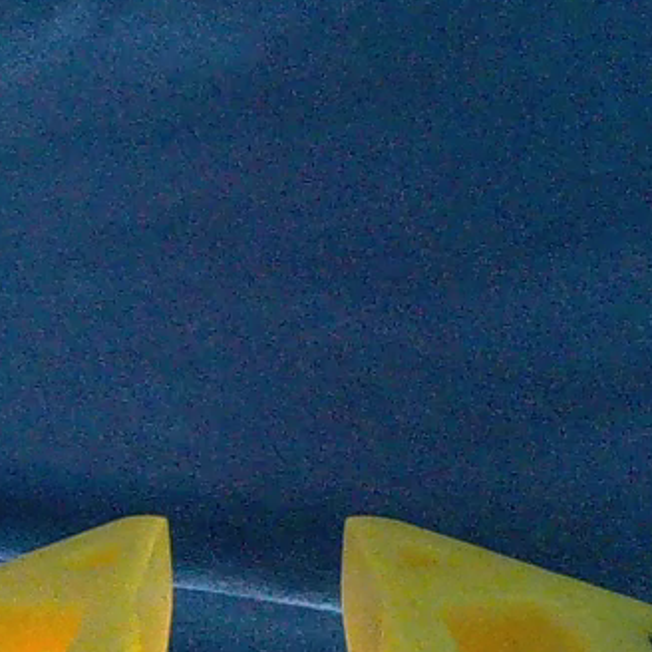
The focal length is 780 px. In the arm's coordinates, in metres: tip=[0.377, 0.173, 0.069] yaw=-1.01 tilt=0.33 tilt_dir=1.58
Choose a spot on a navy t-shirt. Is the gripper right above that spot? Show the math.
Navy t-shirt: pixel (460, 225)
Spot straight below the gripper: (336, 374)
Offset right in the image ≈ 0.019 m
Offset up in the image ≈ 0.029 m
Image right, in the arm's axes = (cos(yaw), sin(yaw)) = (cos(-1.01), sin(-1.01)) = (0.532, -0.847)
Image up, in the arm's axes = (-sin(yaw), cos(yaw)) = (0.847, 0.532)
Move = offset right × image right + offset up × image up = 0.019 × (0.532, -0.847) + 0.029 × (0.847, 0.532) = (0.035, -0.001) m
Target = tip + move = (0.377, 0.173) + (0.035, -0.001) = (0.412, 0.172) m
Distance to move = √(0.035² + (-0.001)²) = 0.035 m
Lined up (within 0.02 m)? 0.035 ≥ 0.02, so no
